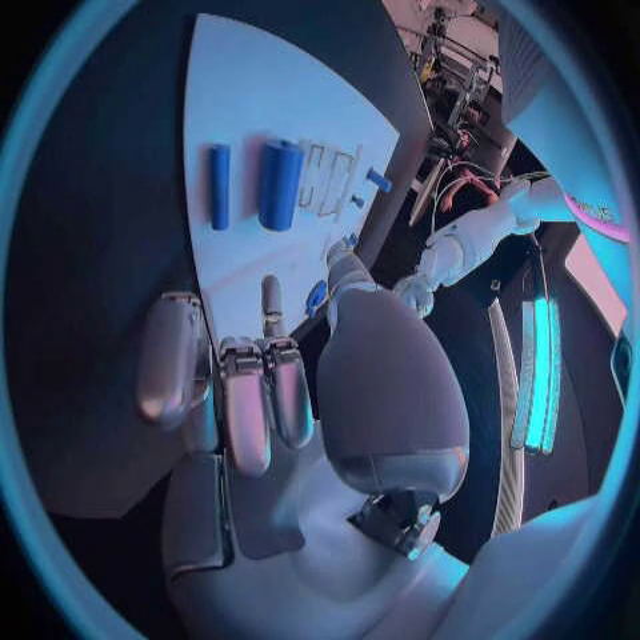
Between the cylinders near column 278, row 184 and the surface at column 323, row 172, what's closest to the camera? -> The cylinders near column 278, row 184 is closer.
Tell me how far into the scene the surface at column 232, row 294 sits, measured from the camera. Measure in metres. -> It's roughly 0.186 m from the lens.
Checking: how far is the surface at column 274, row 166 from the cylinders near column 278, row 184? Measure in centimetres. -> I'd say 1.2 cm.
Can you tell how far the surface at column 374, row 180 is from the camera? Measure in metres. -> About 0.258 m from the camera.
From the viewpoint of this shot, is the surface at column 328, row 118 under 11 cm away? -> no
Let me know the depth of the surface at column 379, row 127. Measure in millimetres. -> I'd say 210 mm.
